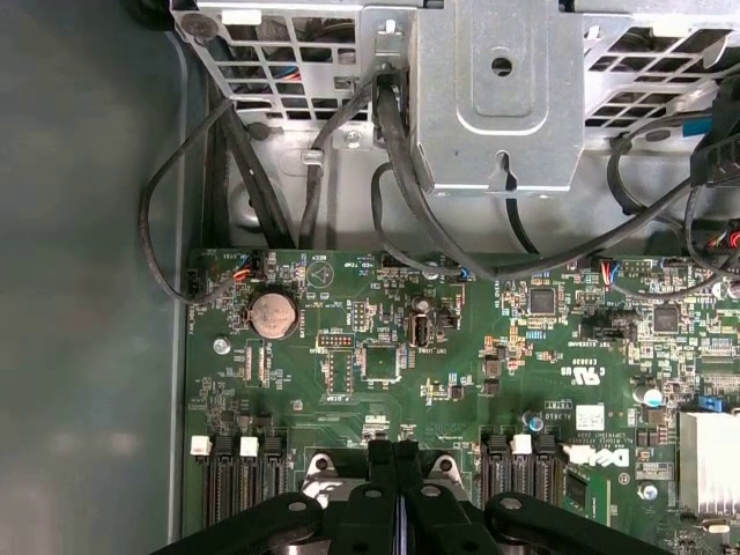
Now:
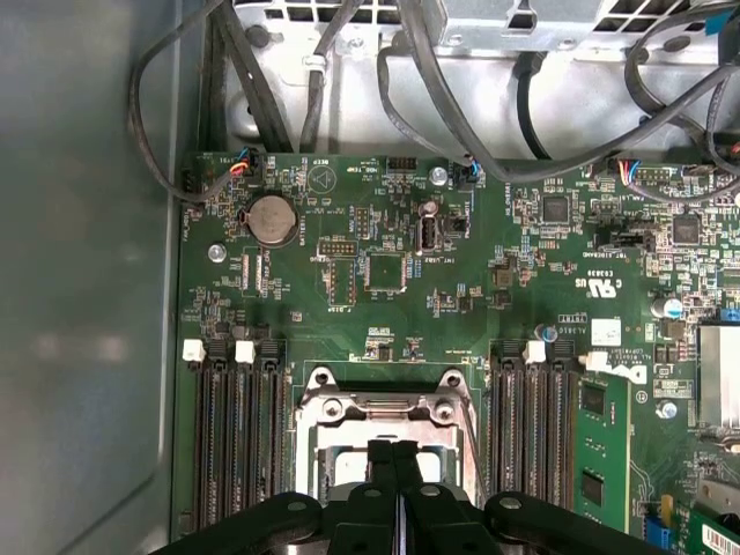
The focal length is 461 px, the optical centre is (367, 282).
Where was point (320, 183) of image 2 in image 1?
[319, 278]
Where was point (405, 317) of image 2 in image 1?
[399, 405]
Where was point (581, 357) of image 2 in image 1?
[565, 447]
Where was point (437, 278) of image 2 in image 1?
[430, 368]
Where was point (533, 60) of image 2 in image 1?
hidden
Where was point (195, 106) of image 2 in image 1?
[199, 201]
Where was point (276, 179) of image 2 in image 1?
[277, 275]
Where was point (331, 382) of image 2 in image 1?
[330, 467]
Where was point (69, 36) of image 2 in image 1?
[86, 190]
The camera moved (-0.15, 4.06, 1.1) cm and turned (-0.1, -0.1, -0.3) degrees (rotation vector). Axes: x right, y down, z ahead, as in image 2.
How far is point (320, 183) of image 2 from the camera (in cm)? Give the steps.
Match in image 1: (319, 278)
Lens distortion: small
Corrected for the turn = (319, 278) rotated by (0.1, 0.1, 0.3) degrees = (320, 277)
Shift in y = 277 - 183 = 94 px
Pixels from centre = 277 - 282 = -5 px
Depth = (focal length × move down - pixels from centre × move ahead) / shift = (461 × 4.06 - (-5) × 1.1) / 94 = (1871.66 - (-5.5)) / 94 = 1877.16 / 94 = 20.0 cm
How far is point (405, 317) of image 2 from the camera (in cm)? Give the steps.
Match in image 1: (399, 405)
Lens distortion: small
Corrected for the turn = (399, 405) rotated by (0.1, 0.1, 0.3) degrees = (399, 404)
Shift in y = 404 - 317 = 87 px
Pixels from centre = 404 - 282 = 122 px
Depth = (focal length × move down - pixels from centre × move ahead) / shift = (461 × 4.06 - 122 × 1.1) / 87 = (1871.66 - 134.2) / 87 = 1737.46 / 87 = 20.0 cm
